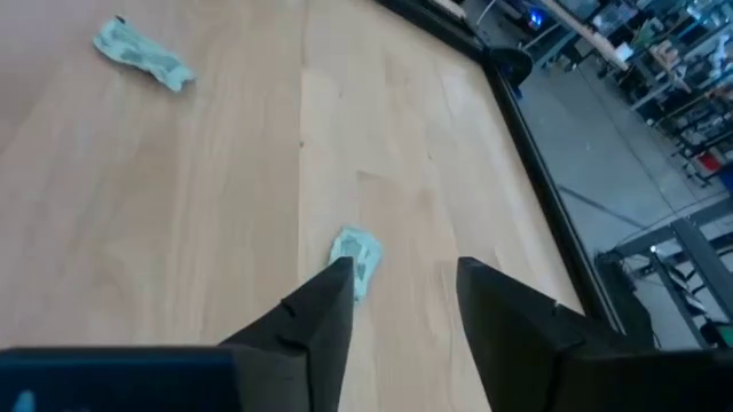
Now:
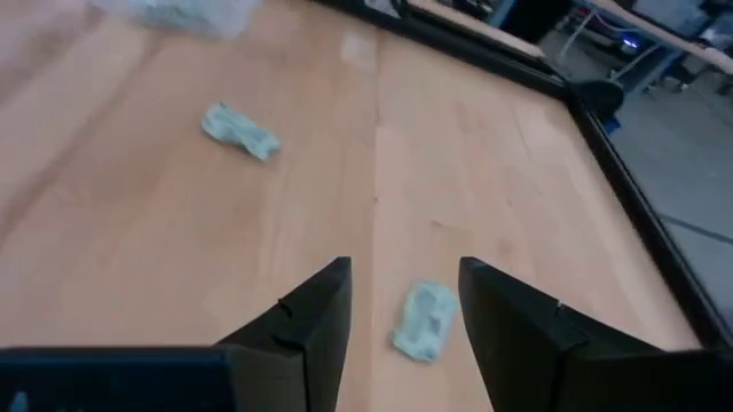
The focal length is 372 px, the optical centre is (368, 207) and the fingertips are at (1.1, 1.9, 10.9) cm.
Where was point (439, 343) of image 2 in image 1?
[363, 288]
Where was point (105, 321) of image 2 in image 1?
out of view
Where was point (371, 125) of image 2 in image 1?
[298, 67]
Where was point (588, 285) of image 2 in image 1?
[494, 236]
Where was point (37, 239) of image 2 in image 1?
out of view
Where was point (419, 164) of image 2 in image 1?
[346, 112]
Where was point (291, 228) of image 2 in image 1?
[210, 168]
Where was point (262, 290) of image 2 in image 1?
[178, 232]
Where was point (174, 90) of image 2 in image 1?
out of view
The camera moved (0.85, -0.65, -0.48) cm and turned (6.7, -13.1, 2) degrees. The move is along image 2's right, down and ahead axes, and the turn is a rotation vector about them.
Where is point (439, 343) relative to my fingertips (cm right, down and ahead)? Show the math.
In image 1: (363, 288)
Lens distortion: small
With the camera's turn undone = (363, 288) rotated by (-6.7, 13.1, -2) degrees = (455, 336)
Disparity in x = 455 - 439 = 16 px
Pixels from centre = 455 - 368 = 87 px
Depth = (focal length × move right - pixels from centre × move ahead) / disparity = (372 × 0.85 - 87 × (-0.48)) / 16 = (316.2 - (-41.76)) / 16 = 357.96 / 16 = 22.4 cm
Right of the camera = (x - centre x) × depth / focal length = (439 - 368) × 22.4 / 372 = 4.3 cm
Down from the camera = (y - centre y) × depth / focal length = (343 - 207) × 22.4 / 372 = 8.2 cm
Offset = (right, down, depth) - fingertips = (4.3, 8.2, 22.4) - (1.1, 1.9, 10.9) = (3.2, 6.3, 11.5) cm
Would the fingertips close on that exact spot? no
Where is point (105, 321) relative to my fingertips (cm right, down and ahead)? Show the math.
In image 1: out of view, so can't triangulate
Depth by eye ≈ 16.8 cm
Right of the camera = (x - centre x) × depth / focal length = (105 - 368) × 16.8 / 372 = -11.9 cm
Down from the camera = (y - centre y) × depth / focal length = (321 - 207) × 16.8 / 372 = 5.1 cm
Offset = (right, down, depth) - fingertips = (-11.9, 5.1, 16.8) - (1.1, 1.9, 10.9) = (-13.0, 3.2, 5.9) cm
Would the fingertips close on that exact spot? no
